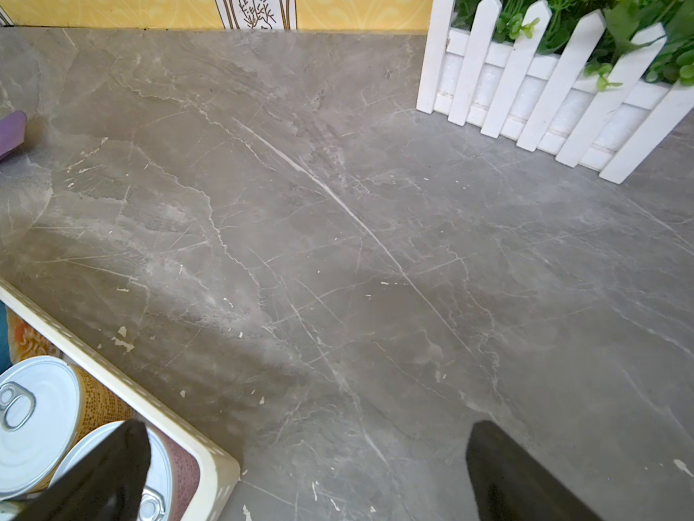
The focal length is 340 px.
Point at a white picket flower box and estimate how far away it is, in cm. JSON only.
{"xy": [525, 94], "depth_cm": 31.0}
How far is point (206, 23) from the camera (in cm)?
54.7
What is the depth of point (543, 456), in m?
0.225
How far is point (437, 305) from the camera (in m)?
0.281
